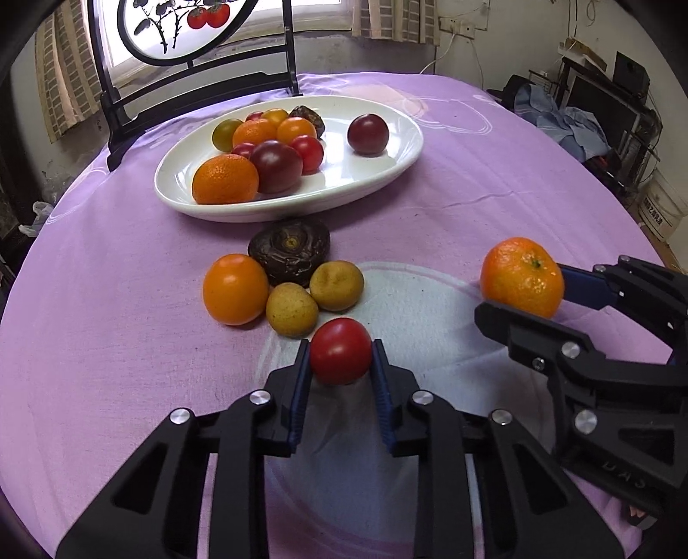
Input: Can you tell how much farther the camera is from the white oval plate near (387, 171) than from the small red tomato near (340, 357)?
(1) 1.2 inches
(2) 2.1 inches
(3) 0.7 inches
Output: 2
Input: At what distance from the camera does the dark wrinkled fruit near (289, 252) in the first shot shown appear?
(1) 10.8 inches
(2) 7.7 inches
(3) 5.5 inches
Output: 3
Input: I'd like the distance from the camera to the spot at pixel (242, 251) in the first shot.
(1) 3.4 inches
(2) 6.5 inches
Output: 2
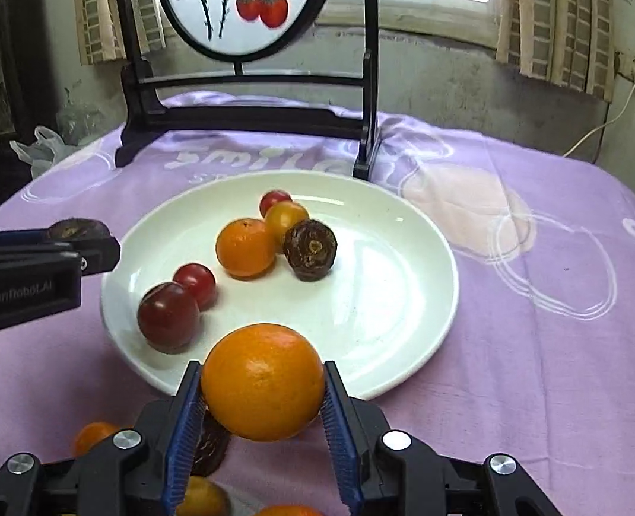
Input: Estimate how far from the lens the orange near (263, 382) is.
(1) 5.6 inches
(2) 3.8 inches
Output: 2
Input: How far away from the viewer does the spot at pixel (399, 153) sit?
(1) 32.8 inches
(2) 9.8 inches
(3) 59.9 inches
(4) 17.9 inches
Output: 4
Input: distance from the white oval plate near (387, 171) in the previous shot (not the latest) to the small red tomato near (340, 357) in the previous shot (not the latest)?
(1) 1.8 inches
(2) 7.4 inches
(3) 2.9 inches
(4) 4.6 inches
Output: 4
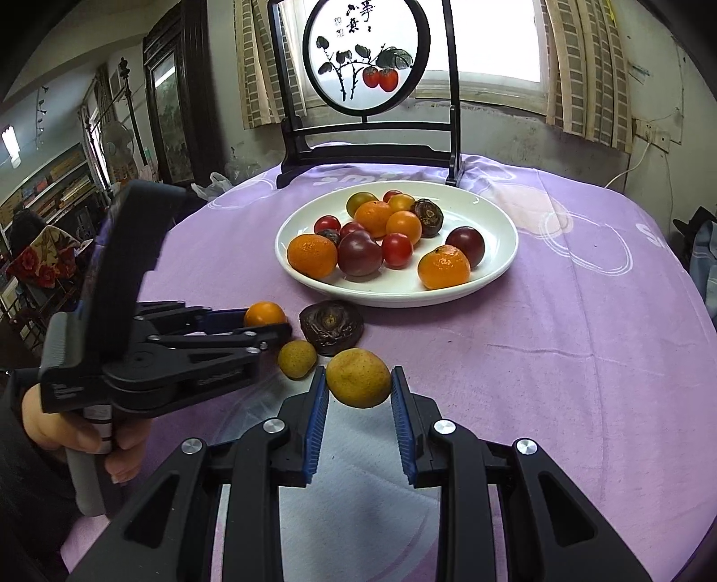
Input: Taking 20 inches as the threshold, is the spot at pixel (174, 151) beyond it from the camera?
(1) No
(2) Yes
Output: 2
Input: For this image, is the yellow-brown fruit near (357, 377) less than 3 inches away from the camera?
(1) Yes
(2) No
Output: 2
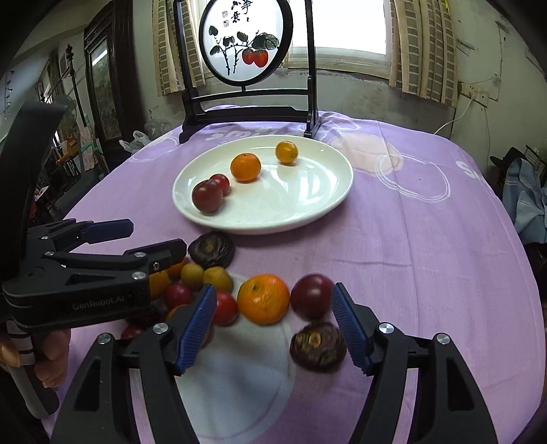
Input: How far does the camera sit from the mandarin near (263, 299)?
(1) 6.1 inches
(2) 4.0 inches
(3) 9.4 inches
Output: 1
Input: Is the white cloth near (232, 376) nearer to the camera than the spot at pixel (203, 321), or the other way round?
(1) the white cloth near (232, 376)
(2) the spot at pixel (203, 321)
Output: 2
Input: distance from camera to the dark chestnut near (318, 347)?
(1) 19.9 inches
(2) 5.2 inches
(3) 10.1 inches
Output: 2
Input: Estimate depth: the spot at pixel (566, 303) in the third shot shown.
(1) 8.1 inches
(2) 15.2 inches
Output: 1
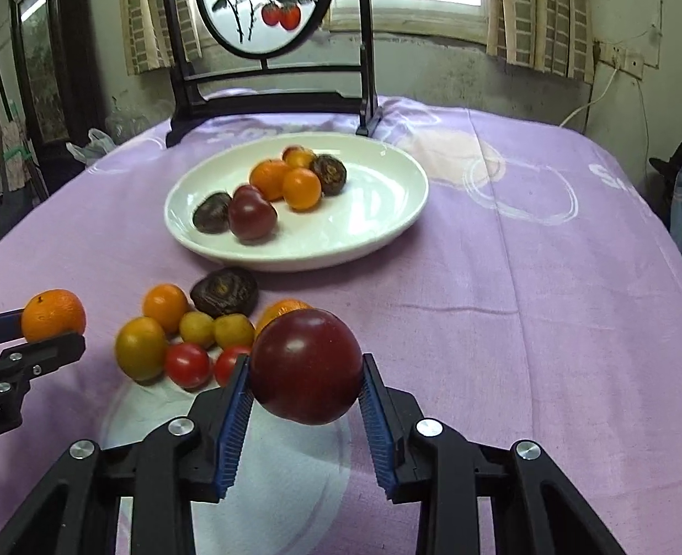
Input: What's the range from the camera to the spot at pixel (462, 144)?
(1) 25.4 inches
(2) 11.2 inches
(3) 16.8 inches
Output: 3
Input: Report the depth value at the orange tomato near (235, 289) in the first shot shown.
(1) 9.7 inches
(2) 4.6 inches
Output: 2
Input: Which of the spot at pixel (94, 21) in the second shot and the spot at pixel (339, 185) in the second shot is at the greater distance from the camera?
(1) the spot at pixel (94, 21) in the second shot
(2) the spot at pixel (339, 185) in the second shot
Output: 1
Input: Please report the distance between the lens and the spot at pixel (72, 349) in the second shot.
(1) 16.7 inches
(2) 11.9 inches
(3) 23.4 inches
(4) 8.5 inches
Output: 4
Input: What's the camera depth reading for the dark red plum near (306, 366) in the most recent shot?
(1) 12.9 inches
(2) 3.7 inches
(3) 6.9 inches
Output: 2
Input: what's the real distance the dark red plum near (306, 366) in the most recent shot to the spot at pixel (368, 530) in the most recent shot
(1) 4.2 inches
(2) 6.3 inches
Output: 1
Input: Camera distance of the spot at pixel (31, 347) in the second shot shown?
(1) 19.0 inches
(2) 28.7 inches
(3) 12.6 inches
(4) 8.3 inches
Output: 4
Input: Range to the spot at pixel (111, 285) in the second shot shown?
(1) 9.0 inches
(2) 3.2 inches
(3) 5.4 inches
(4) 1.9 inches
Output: 1
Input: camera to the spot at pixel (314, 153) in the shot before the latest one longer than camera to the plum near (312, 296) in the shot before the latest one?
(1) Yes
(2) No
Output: 1
